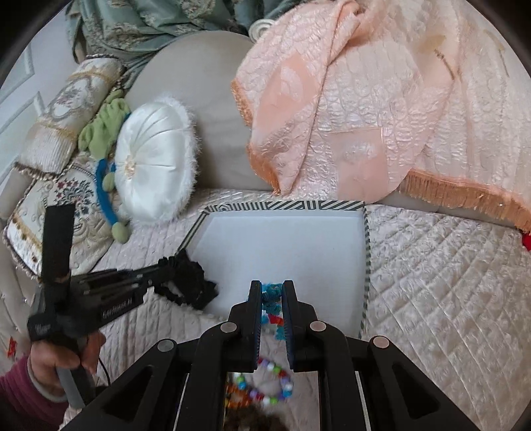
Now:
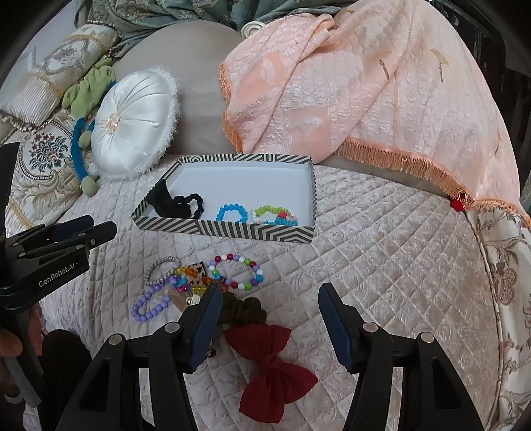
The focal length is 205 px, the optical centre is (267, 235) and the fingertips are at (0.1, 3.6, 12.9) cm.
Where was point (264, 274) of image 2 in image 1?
[294, 389]
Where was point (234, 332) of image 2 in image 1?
out of view
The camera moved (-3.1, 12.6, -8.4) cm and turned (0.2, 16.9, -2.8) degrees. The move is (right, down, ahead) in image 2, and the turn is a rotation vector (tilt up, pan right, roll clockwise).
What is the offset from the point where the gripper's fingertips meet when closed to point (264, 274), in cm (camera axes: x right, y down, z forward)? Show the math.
Same point in image 1: (294, 389)
Lens distortion: too large to triangulate
Depth by eye ~ 27.5 cm
Right of the camera ~ -0.4 cm
Down from the camera ~ 5.4 cm
From the fingertips = (right, down, depth) - fingertips = (-0.4, 5.4, 27.5) - (0.1, 3.6, 12.9) = (-0.5, 1.8, 14.6) cm
Between the fingers? no
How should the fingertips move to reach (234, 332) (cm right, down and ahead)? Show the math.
Same point in image 1: out of view, so can't triangulate
Depth by eye ~ 19.1 cm
Right of the camera ~ -3.4 cm
Down from the camera ~ 9.9 cm
From the fingertips = (right, down, depth) - fingertips = (-3.4, 9.9, 19.1) - (0.1, 3.6, 12.9) = (-3.5, 6.3, 6.2) cm
Between the fingers? no
